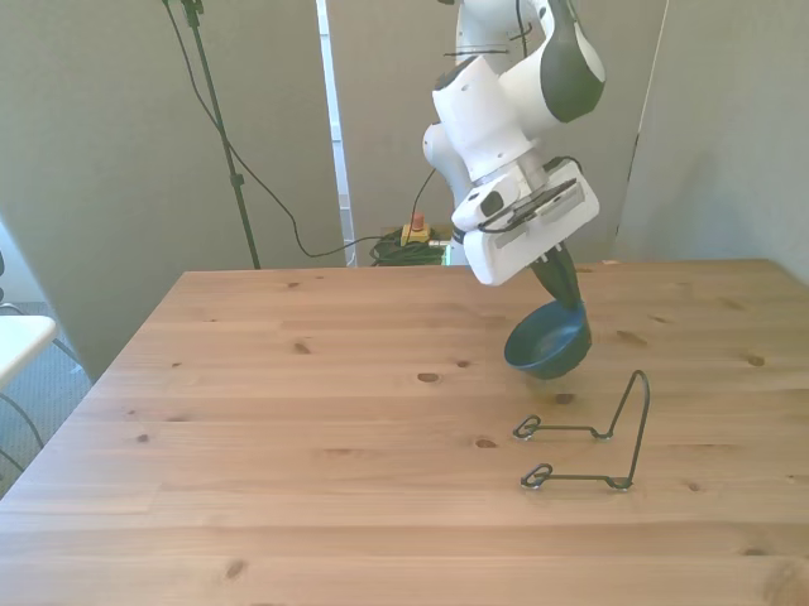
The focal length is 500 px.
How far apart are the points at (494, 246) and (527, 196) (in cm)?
7.2
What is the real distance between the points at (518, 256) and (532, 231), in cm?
3.9
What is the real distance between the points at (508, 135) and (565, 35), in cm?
13.8
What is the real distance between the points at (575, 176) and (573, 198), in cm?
3.0
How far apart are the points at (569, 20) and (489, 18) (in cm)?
16.4
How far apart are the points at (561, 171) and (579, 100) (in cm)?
9.5
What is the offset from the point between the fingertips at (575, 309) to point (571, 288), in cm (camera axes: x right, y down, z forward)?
-1.1, -2.9, -1.6
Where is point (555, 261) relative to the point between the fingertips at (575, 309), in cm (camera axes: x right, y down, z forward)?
-3.6, -6.3, -2.6
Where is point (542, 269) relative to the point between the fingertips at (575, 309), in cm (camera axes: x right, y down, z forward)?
-5.3, -5.3, -3.1
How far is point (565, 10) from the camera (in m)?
0.627
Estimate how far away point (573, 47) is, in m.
0.583
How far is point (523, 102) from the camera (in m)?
0.621
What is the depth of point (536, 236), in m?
0.635
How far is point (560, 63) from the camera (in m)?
0.581
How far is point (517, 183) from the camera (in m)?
0.598
